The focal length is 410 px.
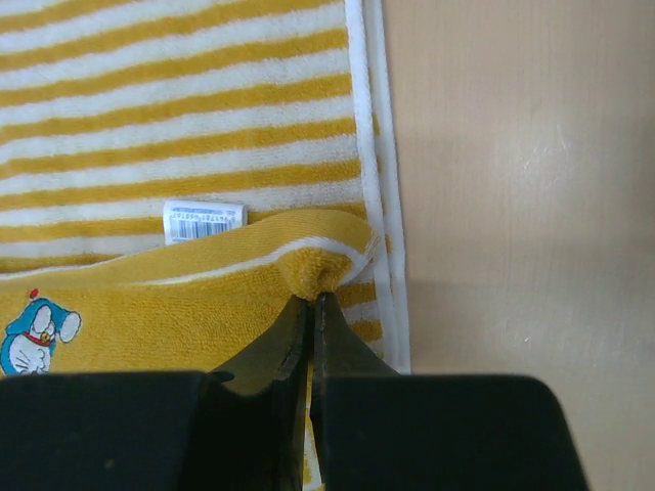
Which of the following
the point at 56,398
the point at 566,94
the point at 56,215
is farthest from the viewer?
the point at 56,215

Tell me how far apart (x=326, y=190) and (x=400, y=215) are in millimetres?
30

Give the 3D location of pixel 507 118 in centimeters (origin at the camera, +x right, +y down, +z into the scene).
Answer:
(6.5, -4.8, 14.7)

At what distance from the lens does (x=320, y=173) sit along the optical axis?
0.160 metres

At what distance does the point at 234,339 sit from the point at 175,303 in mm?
32

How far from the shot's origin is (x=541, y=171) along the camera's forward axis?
14.6cm

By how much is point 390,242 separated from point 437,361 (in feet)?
0.171

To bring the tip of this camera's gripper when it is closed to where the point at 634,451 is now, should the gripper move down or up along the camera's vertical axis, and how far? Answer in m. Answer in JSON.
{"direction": "down", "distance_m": 0.057}

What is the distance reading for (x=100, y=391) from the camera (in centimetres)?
3.3

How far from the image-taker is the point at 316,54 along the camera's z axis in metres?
0.158

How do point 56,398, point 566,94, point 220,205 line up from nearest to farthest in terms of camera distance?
point 56,398, point 566,94, point 220,205

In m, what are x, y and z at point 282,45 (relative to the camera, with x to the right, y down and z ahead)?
(-0.019, -0.081, 0.160)

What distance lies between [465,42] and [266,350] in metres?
0.130

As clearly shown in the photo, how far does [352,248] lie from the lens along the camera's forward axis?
0.148 meters

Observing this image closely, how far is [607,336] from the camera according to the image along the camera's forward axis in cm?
14.7

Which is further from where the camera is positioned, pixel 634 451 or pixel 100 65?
pixel 100 65

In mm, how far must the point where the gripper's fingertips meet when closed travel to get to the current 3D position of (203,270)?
52

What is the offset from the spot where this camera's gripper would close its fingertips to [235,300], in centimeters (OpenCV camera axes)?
(-3.4, 0.2, 1.9)

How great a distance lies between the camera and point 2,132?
0.648 feet

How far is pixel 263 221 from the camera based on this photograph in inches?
6.30

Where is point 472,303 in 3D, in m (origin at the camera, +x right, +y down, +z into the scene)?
(0.056, 0.021, 0.157)

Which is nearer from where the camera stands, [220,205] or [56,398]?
[56,398]

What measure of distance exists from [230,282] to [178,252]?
27 millimetres

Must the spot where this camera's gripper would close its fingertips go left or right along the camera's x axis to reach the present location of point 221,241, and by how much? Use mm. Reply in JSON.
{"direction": "left", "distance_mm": 39}

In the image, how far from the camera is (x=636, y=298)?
144 mm

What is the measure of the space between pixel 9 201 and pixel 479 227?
0.726ft
